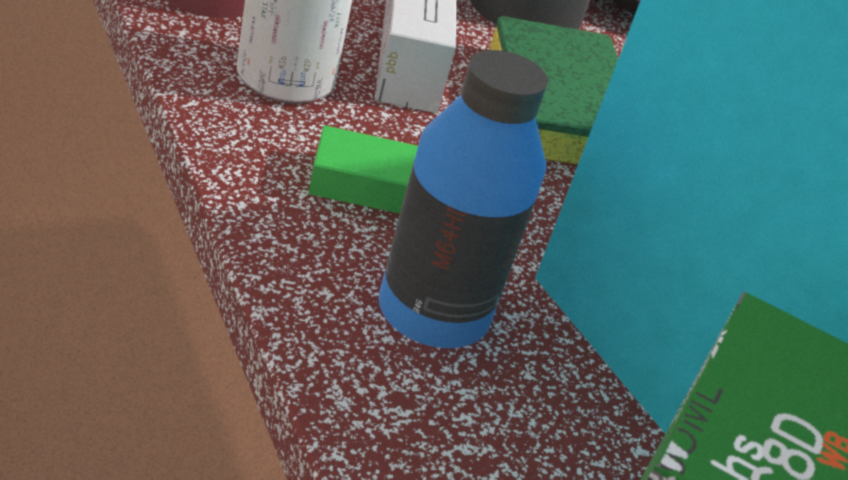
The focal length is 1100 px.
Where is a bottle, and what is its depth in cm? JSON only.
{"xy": [467, 204], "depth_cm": 41.4}
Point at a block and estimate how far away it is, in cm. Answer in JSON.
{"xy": [362, 169], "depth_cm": 51.4}
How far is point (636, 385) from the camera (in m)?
0.462
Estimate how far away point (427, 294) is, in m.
0.444
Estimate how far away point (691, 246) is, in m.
0.420
